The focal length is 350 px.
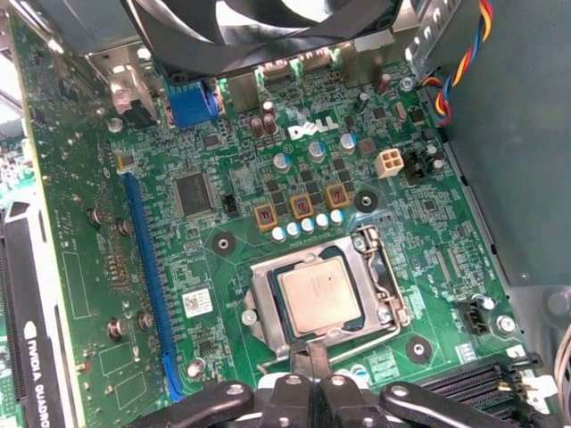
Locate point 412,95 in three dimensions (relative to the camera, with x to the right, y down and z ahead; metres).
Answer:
(0.069, -0.067, 0.191)

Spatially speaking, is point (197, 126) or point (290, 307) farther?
point (197, 126)

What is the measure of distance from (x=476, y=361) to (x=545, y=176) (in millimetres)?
87

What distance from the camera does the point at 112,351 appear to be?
11.6 centimetres

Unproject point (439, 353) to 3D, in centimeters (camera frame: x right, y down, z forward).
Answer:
(7.2, 6.4, 16.5)

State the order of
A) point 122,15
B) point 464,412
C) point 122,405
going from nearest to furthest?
point 464,412
point 122,405
point 122,15

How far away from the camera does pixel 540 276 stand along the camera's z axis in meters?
0.156

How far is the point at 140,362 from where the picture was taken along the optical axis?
133 mm

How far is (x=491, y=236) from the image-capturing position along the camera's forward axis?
18.1 centimetres

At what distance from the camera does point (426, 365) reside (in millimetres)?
164

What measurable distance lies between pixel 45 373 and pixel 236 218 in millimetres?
101

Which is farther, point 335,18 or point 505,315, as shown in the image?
point 505,315

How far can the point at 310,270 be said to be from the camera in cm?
16.7

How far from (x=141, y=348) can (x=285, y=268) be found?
7.0 cm

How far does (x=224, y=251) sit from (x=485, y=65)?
0.145 meters

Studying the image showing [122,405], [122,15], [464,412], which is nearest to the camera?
[464,412]

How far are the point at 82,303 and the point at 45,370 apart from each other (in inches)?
0.78

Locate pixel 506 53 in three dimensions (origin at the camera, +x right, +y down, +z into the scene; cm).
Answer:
(8.7, -6.5, 13.7)

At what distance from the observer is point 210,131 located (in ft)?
0.615

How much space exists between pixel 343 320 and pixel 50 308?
4.52 inches

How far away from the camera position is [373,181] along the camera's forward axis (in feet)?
0.594

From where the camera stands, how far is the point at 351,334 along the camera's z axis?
16.2 centimetres

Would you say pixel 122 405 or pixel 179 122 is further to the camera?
pixel 179 122
